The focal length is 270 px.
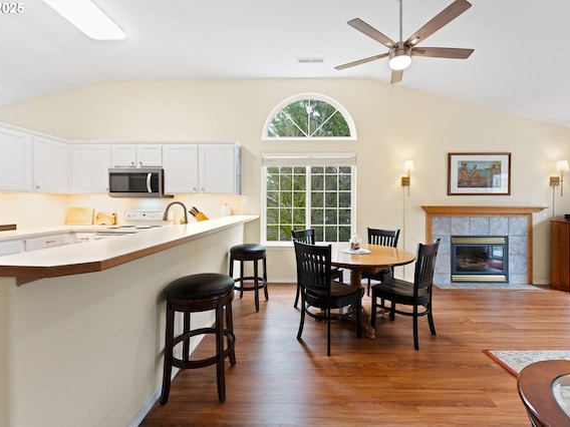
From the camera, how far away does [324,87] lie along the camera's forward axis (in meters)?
4.29

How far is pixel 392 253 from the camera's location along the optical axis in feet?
9.21

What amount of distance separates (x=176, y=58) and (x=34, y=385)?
3872mm

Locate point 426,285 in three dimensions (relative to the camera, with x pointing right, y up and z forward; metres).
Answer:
(1.34, -0.67, 2.44)

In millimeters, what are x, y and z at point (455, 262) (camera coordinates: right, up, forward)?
(2755, -787, 4173)

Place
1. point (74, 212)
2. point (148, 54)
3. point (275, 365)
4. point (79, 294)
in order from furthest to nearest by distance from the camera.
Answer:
point (74, 212) → point (148, 54) → point (275, 365) → point (79, 294)

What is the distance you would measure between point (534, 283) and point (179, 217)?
5.75 metres

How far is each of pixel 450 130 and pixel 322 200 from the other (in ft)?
7.61

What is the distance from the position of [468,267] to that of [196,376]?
13.8 feet

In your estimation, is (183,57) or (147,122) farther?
(147,122)

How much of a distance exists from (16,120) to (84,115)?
95 centimetres

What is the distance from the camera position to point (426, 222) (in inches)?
165

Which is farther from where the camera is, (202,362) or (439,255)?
(439,255)

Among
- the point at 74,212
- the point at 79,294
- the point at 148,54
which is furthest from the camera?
the point at 74,212

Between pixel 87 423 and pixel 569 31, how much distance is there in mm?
4674

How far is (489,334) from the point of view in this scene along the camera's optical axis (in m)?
2.54

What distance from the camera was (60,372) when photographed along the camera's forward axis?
45.2 inches

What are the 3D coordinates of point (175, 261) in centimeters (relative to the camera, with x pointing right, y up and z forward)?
(-81, -35, 204)

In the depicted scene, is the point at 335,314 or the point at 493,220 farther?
the point at 493,220

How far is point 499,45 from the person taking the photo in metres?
2.82

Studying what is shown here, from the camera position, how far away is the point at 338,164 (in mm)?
4263

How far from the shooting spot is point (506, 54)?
2922 millimetres

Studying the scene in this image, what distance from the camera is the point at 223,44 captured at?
11.0 ft
